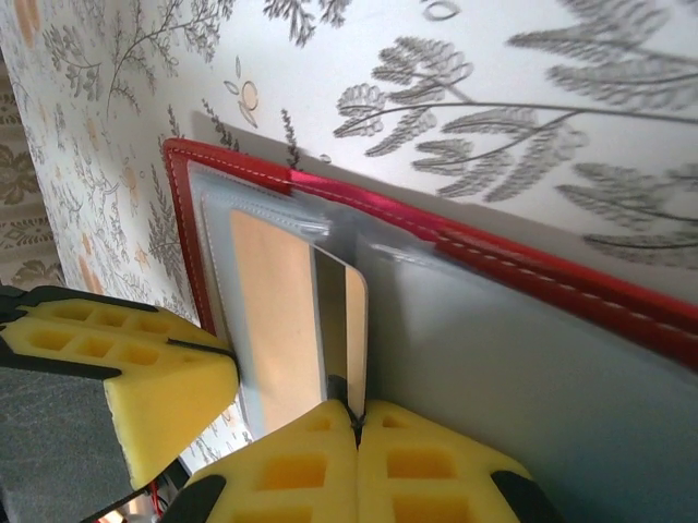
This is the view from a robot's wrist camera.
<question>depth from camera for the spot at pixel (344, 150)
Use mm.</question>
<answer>Close to 92 mm.</answer>
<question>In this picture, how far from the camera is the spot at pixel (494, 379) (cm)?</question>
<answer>Estimated at 7.0 cm.</answer>
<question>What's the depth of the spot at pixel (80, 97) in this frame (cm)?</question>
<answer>Roughly 23.8 cm from the viewpoint.</answer>
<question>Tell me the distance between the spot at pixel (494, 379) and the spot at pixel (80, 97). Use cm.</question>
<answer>Approximately 26.8 cm.</answer>
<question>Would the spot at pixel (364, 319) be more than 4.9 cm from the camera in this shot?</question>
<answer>Yes.</answer>
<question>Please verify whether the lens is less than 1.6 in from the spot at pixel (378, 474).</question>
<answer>No.</answer>
